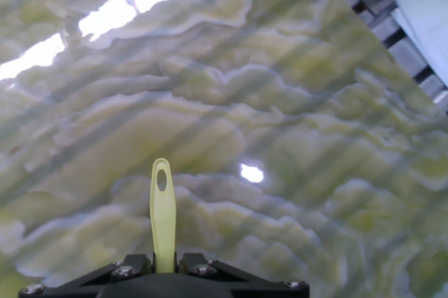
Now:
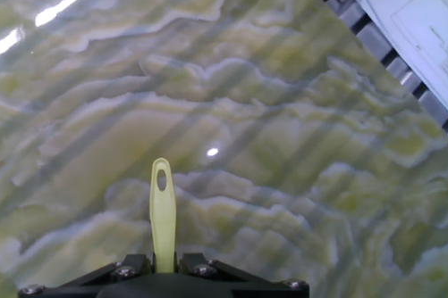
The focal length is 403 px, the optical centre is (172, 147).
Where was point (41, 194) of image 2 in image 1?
[50, 181]
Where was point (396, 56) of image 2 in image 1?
[431, 74]
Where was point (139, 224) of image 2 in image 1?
[142, 220]
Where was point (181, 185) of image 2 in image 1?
[188, 186]
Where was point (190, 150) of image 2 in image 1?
[200, 152]
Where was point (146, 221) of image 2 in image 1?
[148, 219]
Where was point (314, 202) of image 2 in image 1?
[327, 217]
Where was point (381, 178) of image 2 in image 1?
[404, 200]
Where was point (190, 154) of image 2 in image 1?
[201, 156]
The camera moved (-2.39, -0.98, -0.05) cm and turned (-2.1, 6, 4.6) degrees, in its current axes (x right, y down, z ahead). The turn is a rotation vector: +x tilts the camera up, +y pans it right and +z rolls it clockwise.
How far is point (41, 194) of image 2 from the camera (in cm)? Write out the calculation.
Same point in image 1: (50, 181)
Lens distortion: small
With the camera's turn undone = (50, 181) rotated by (2.1, -6, -4.6) degrees = (5, 179)
Shift in x = 5 - 41 = -36 px
Pixels from centre = 5 - 172 = -167 px
Depth = (focal length * move right - pixels from centre * move ahead) / shift = (403 * (-2.39) - (-167) * (-0.05)) / (-36) = (-963.17 - 8.35) / (-36) = -971.52 / (-36) = 27.0 cm
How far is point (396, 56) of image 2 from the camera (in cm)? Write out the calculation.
Same point in image 1: (431, 74)
Lens distortion: small
With the camera's turn undone = (431, 74) rotated by (2.1, -6, -4.6) degrees = (370, 45)
Shift in x = 370 - 396 = -26 px
Pixels from centre = 370 - 172 = 198 px
Depth = (focal length * move right - pixels from centre * move ahead) / shift = (403 * (-2.39) - 198 * (-0.05)) / (-26) = (-963.17 - (-9.9)) / (-26) = -953.27 / (-26) = 36.7 cm
